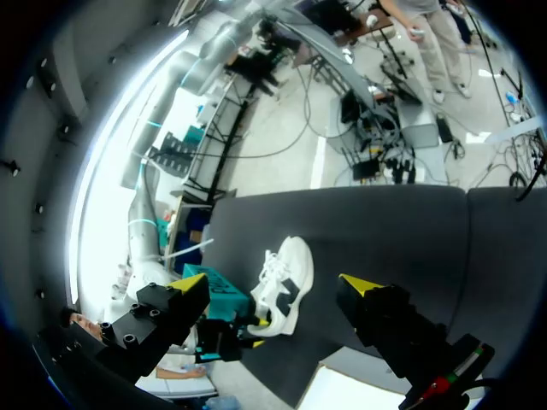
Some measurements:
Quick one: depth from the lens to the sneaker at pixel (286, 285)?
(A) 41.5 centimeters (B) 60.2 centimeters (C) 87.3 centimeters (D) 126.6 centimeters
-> A
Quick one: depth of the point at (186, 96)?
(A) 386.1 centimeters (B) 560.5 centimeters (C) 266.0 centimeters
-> C
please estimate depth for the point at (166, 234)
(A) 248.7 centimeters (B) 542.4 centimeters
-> A
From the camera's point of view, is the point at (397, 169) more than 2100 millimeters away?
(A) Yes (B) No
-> B
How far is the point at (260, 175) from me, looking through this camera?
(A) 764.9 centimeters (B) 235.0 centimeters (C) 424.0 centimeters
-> B
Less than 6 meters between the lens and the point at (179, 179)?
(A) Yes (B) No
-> A
